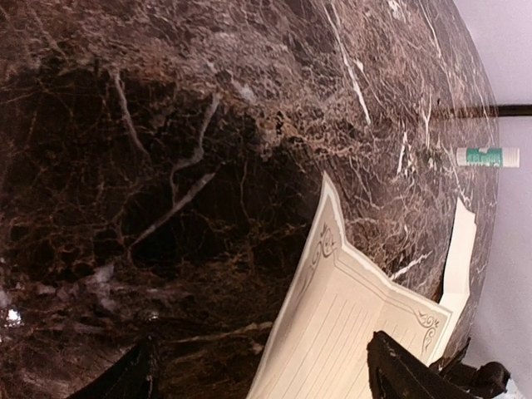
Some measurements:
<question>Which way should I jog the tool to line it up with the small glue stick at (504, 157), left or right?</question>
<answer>right</answer>
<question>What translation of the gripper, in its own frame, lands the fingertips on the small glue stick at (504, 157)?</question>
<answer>right by 295 mm, then up by 32 mm, then forward by 193 mm</answer>
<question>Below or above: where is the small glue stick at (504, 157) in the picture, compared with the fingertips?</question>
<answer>above</answer>
